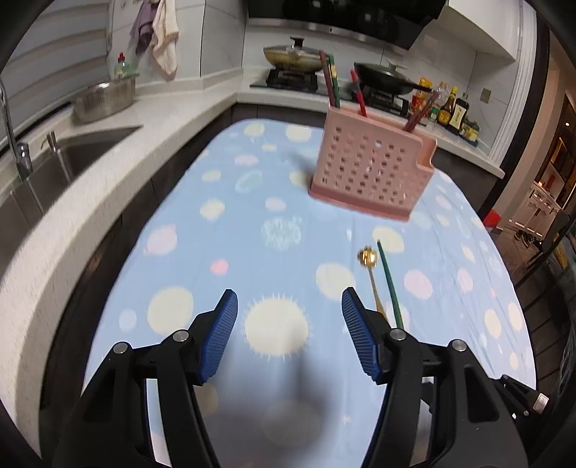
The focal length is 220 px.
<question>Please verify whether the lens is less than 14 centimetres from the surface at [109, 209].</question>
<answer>No.</answer>
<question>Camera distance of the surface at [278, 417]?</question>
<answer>13.9 centimetres.</answer>
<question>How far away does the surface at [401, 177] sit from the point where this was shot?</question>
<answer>29.2 centimetres.</answer>
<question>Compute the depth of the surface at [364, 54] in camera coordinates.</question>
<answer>89.8 centimetres.</answer>
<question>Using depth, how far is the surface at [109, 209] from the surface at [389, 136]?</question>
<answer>37.8 centimetres.</answer>
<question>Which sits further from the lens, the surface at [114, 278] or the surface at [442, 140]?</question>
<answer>The surface at [442, 140].</answer>
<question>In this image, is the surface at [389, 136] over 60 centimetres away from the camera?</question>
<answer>No.</answer>
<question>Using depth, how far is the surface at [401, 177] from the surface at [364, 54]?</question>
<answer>114.7 centimetres.</answer>
